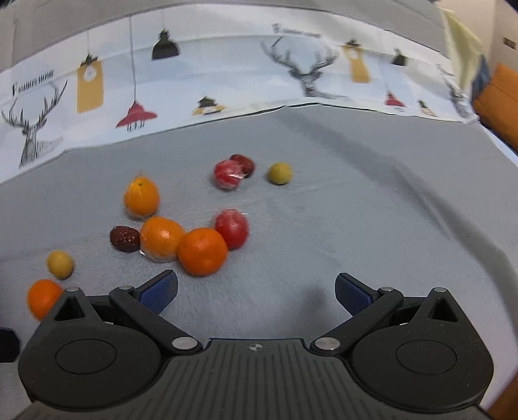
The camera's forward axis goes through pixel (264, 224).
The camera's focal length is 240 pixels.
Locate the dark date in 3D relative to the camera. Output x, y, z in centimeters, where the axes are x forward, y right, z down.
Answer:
(19.0, -11.7, 1.9)
